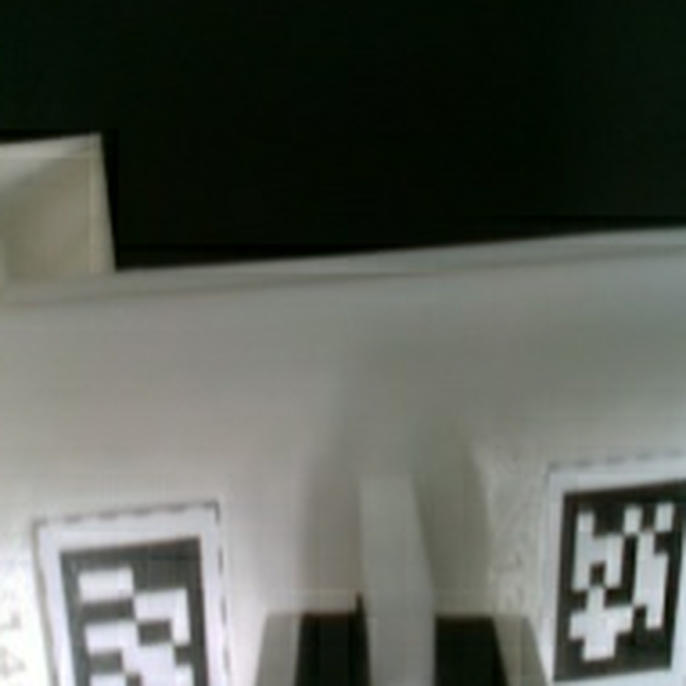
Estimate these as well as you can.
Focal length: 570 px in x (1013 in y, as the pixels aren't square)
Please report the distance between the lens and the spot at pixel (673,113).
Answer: 0.134 metres
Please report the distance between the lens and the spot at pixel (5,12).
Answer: 0.123 metres
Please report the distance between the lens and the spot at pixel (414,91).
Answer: 0.131 metres
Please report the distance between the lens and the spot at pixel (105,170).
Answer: 0.129 metres
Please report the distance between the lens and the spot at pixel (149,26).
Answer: 0.125 metres
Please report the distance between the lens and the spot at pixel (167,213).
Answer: 0.132 metres
